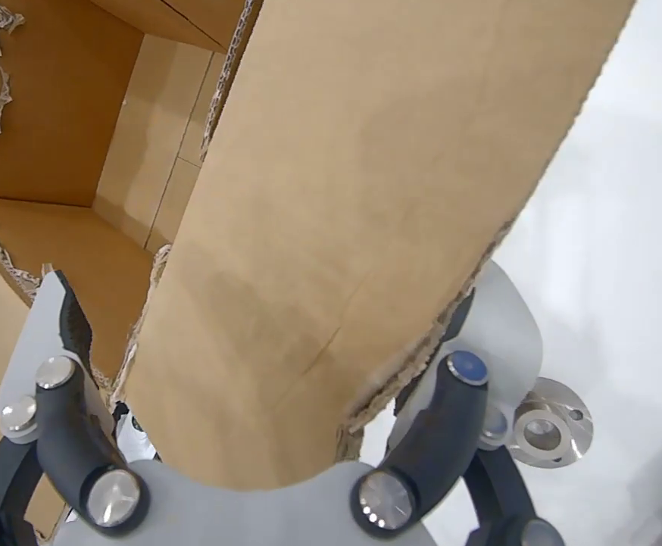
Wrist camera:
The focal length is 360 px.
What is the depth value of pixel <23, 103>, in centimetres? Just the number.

29.5

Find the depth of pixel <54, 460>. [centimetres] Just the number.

6.3

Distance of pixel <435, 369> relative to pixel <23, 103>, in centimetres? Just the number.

42.5

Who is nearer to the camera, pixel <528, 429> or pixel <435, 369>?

pixel <435, 369>

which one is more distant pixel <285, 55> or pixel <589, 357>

pixel <589, 357>

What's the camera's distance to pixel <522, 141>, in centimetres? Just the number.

9.7

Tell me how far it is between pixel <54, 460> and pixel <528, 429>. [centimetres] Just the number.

25.7

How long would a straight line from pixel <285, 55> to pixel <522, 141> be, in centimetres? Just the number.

8.8

